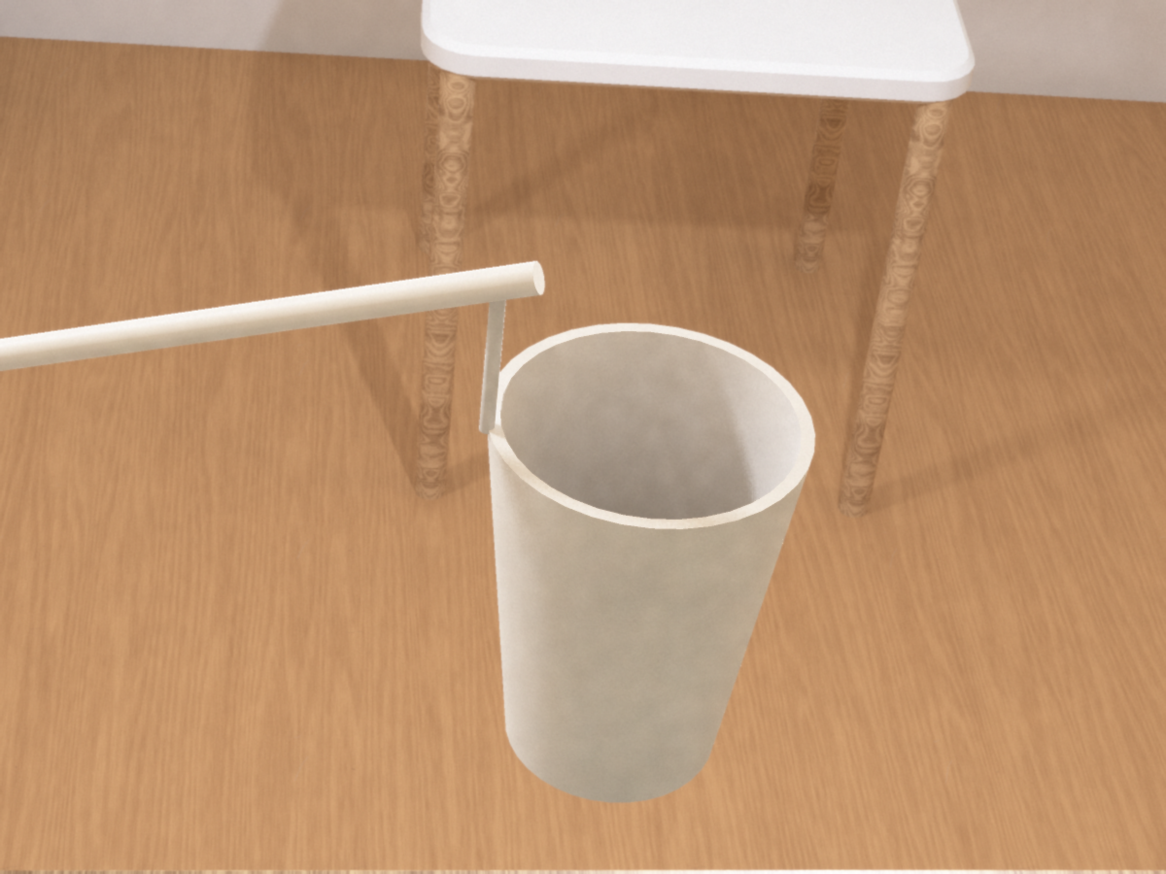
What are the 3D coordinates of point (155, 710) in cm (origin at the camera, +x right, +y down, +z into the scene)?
(-33.8, 21.7, 204.1)

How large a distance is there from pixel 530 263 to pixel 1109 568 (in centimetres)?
183.1

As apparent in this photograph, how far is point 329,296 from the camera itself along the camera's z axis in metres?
0.533

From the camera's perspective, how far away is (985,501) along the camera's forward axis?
2341mm

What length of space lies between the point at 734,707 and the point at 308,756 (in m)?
0.350

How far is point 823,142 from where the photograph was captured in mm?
2508

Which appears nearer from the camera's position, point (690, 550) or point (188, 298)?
point (690, 550)

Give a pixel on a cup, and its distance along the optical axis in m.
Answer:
[629, 590], 0.540 m

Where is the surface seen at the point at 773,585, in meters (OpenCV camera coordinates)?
(0.165, 0.128, 2.225)

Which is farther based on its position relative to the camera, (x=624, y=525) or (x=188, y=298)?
(x=188, y=298)

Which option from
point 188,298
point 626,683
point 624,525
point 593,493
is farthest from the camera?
point 188,298

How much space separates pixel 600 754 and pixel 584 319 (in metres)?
1.934

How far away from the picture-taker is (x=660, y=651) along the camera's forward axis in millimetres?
554

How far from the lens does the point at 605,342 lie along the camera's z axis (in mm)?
579

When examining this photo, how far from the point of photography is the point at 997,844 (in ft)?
6.591

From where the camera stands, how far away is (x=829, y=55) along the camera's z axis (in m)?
2.024

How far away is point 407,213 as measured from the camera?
103.23 inches

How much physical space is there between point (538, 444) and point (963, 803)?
1.518 meters
